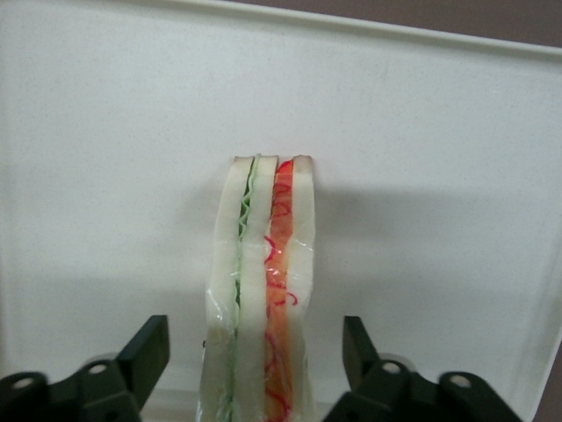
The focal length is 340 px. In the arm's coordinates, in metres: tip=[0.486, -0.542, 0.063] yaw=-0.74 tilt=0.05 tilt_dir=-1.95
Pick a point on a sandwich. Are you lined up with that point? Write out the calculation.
Sandwich: pixel (261, 290)
Spot straight below the gripper: (258, 324)
Gap right in the image ≈ 0.003 m
Gap up in the image ≈ 0.024 m
Image right, in the arm's axes = (cos(yaw), sin(yaw)) = (cos(-0.74), sin(-0.74)) = (0.738, -0.674)
Image up, in the arm's axes = (-sin(yaw), cos(yaw)) = (0.674, 0.738)
Move = gap right · image right + gap up · image up = 0.003 · (0.738, -0.674) + 0.024 · (0.674, 0.738) = (0.018, 0.016) m
New position = tip + move = (0.486, -0.542) + (0.018, 0.016) = (0.504, -0.526) m
Length of the move = √(0.018² + 0.016²) = 0.024 m
Lined up (within 0.02 m)? 0.024 ≥ 0.02, so no
